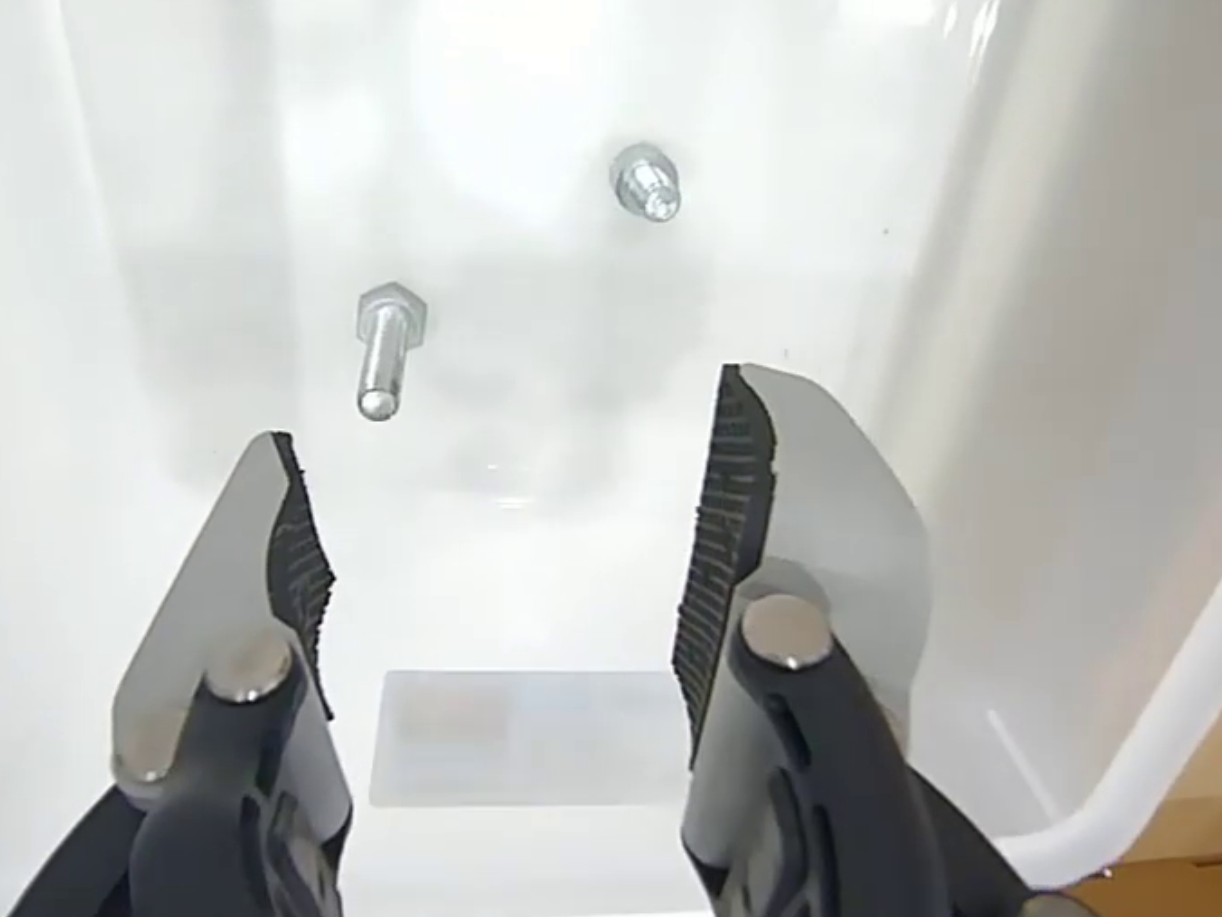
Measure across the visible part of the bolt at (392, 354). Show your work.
Real span ≈ 2.9 cm
Opposite edges: (392, 283), (392, 416)
Span in pixels = 416 − 283 = 133 px
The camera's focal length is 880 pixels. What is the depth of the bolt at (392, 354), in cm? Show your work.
Distance = focal length × real span / span in pixels = 880 × 2.9 / 133 = 19.2 cm
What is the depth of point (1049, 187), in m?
0.162
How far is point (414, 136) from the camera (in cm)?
17.0
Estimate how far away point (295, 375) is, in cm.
19.5
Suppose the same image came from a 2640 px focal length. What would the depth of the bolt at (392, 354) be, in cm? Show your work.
Distance = focal length × real span / span in pixels = 2640 × 2.9 / 133 = 57.6 cm
